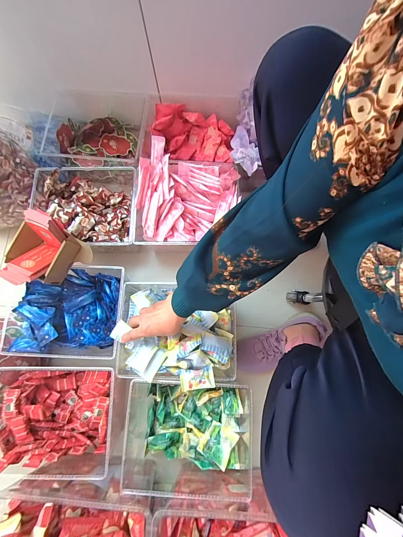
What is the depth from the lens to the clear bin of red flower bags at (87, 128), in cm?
68.8
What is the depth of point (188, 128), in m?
0.613
